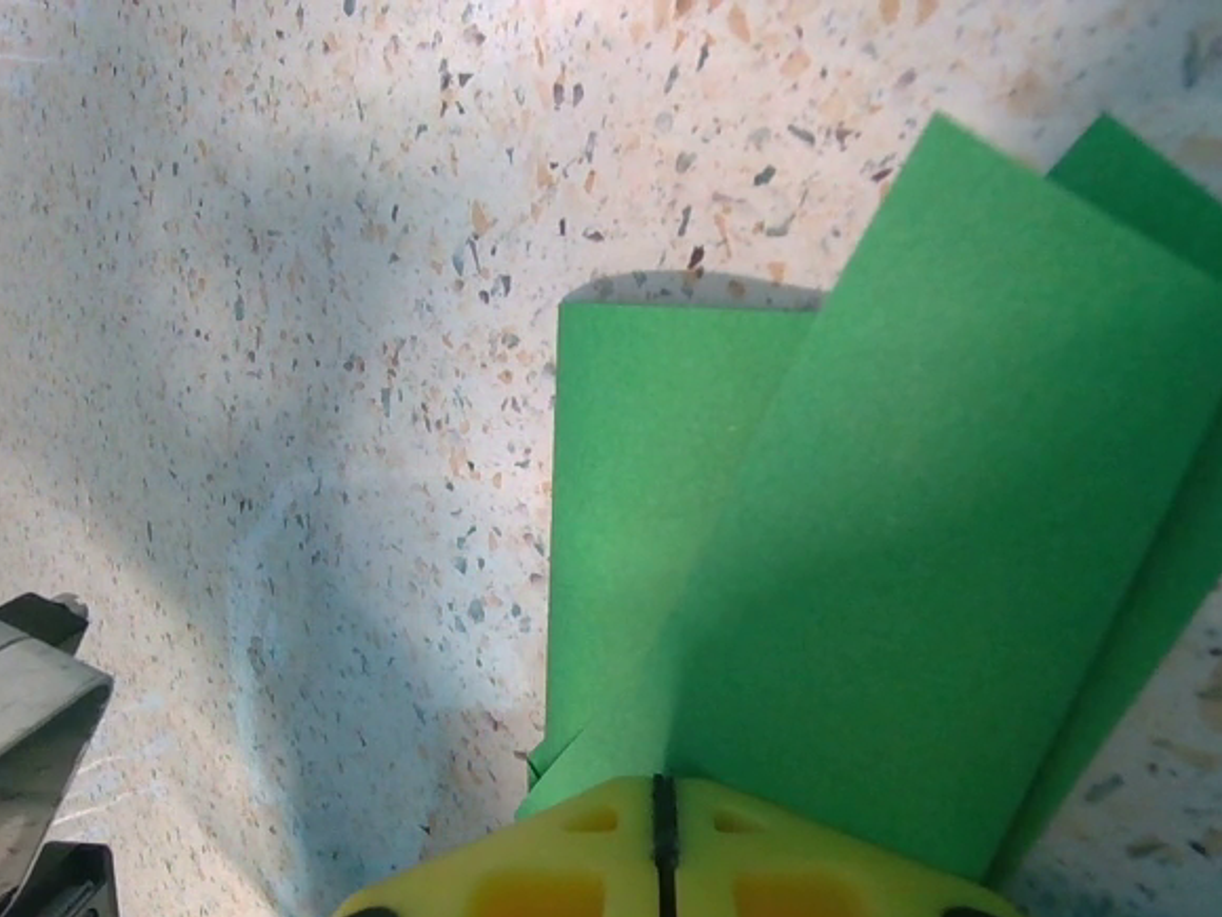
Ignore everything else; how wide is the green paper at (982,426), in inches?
1.3 in.
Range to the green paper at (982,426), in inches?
2.5 in.
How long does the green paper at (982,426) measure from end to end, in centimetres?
5.7 cm.
